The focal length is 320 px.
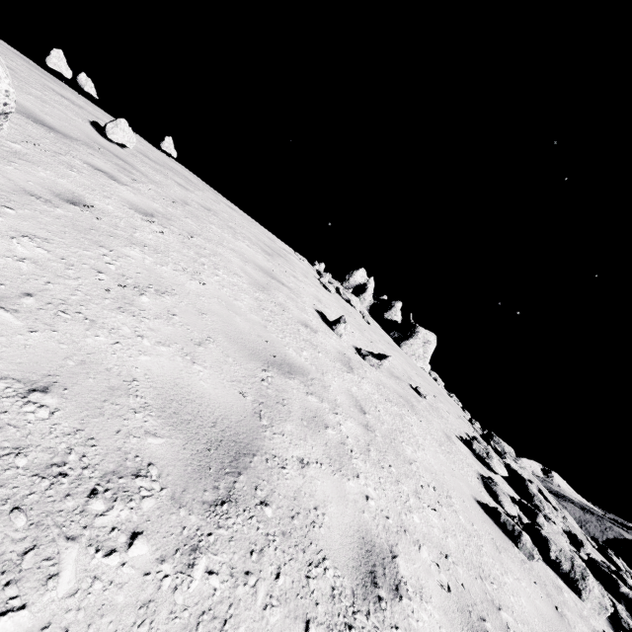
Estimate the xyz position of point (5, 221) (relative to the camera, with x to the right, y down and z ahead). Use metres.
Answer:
(-2.21, -0.67, 2.25)

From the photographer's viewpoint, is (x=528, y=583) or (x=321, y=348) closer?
(x=528, y=583)

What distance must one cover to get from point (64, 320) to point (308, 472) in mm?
1856

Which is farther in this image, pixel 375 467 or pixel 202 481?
pixel 375 467

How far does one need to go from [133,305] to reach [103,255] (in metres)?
0.73

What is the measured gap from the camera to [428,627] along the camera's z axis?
1.87m

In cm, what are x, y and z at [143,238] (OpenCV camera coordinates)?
(-208, -93, 381)

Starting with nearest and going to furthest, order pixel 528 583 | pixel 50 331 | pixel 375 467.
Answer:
pixel 50 331, pixel 375 467, pixel 528 583

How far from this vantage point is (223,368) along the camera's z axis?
2639 millimetres

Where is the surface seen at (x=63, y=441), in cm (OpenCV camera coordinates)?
(-102, 51, 127)

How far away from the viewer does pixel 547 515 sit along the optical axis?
713 centimetres

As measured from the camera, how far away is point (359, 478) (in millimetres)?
2775

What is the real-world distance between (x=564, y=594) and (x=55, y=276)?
6.62 meters

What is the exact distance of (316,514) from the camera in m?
1.99

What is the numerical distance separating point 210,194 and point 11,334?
1172 cm

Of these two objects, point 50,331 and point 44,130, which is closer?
point 50,331

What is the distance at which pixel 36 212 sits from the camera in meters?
2.63

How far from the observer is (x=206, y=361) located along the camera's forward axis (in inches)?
100

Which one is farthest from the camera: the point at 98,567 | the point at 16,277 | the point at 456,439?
the point at 456,439

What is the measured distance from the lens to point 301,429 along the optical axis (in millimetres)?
2750

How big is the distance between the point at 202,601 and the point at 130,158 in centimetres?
867

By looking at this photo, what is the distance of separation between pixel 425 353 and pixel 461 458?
17126mm

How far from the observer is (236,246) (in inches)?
290
